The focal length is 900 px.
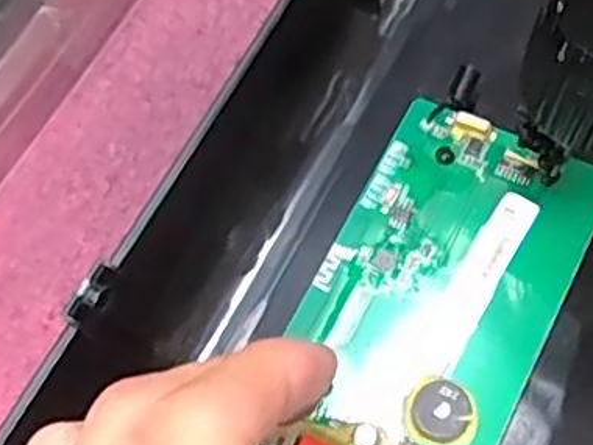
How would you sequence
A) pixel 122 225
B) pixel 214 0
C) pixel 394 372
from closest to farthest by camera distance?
pixel 394 372
pixel 122 225
pixel 214 0

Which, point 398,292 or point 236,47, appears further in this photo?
point 236,47

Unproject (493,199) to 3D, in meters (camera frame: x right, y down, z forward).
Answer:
(0.053, -0.006, 0.239)

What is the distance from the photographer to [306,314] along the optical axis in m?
0.233

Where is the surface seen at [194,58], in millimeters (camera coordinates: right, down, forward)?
(-31, -51, 280)

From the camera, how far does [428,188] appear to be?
24.3cm

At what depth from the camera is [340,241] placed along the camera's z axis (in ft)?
0.788

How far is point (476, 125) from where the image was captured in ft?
0.809

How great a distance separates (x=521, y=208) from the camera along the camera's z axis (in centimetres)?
23.7

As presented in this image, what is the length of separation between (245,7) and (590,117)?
0.128 m

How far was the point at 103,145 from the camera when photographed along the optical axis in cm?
27.0

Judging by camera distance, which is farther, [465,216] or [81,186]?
[81,186]

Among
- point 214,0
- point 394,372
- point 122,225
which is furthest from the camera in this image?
point 214,0

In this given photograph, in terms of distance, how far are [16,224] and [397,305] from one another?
112mm

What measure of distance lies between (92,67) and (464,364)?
0.479ft

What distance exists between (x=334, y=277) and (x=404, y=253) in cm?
2.0

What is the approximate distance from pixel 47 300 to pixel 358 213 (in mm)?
89

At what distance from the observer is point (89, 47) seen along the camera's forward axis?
0.933 ft

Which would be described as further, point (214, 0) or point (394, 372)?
point (214, 0)

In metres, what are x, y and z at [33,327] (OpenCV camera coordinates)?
(-0.071, 0.029, 0.248)

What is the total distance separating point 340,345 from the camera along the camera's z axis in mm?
229

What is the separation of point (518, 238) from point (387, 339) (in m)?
0.044

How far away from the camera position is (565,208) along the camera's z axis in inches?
9.28
